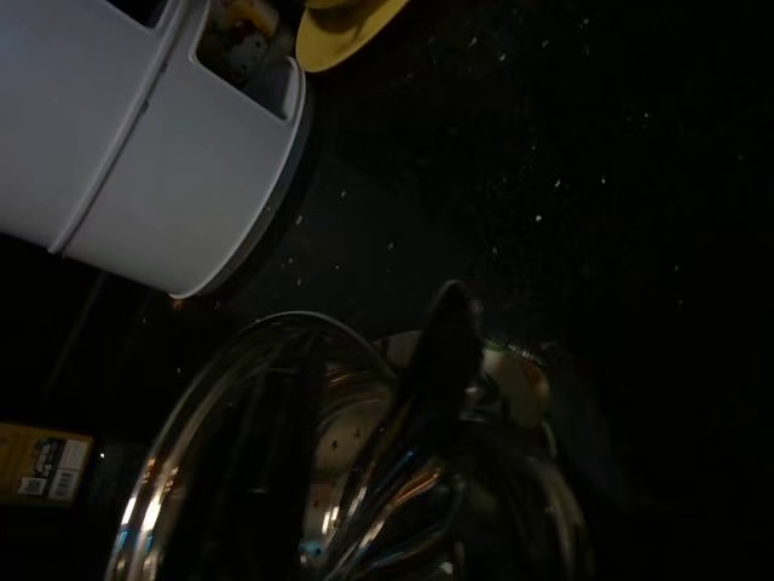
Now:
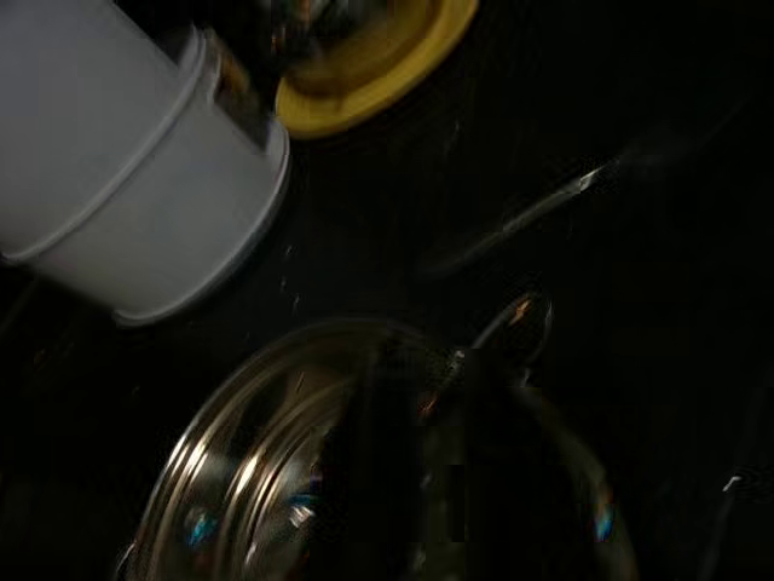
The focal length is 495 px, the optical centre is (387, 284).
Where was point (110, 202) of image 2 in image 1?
[104, 189]
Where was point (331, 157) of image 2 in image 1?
[345, 99]
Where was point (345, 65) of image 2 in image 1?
out of view
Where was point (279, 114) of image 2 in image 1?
[296, 55]
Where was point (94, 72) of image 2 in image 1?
[48, 48]
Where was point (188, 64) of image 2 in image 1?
[164, 18]
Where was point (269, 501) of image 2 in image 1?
hidden
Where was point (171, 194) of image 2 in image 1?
[165, 171]
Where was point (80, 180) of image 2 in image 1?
[67, 171]
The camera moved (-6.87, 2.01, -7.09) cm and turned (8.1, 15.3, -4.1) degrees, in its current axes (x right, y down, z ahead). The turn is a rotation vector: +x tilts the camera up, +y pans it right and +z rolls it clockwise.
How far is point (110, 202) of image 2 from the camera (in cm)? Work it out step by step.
In image 1: (104, 189)
Lens distortion: small
Corrected for the turn = (104, 189) rotated by (-8.1, -15.3, 4.1) degrees = (-91, 218)
Shift in x = -91 − 110 = -201 px
Pixels from centre = -91 − 387 = -478 px
Depth = (focal length × move right − pixels from centre × move ahead) / shift = (495 × (-6.87) − (-478) × (-7.09)) / (-201) = (-3400.65 − 3389.02) / (-201) = -6789.67 / (-201) = 33.8 cm
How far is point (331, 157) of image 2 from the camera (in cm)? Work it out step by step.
In image 1: (345, 99)
Lens distortion: small
Corrected for the turn = (345, 99) rotated by (-8.1, -15.3, 4.1) degrees = (222, 160)
Shift in x = 222 − 331 = -109 px
Pixels from centre = 222 − 387 = -165 px
Depth = (focal length × move right − pixels from centre × move ahead) / shift = (495 × (-6.87) − (-165) × (-7.09)) / (-109) = (-3400.65 − 1169.85) / (-109) = -4570.5 / (-109) = 41.9 cm
